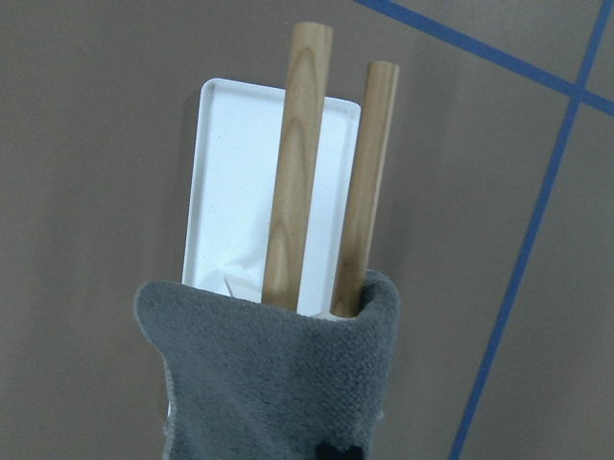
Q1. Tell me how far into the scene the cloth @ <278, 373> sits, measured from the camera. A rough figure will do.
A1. about 13cm

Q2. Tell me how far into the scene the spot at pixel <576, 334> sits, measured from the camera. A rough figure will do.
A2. about 39cm

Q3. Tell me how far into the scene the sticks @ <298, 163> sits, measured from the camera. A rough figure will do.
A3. about 15cm

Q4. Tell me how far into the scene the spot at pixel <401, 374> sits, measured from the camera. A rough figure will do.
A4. about 35cm

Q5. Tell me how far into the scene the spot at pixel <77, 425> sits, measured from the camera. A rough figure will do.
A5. about 29cm

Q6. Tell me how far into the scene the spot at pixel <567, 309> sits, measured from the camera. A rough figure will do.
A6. about 38cm

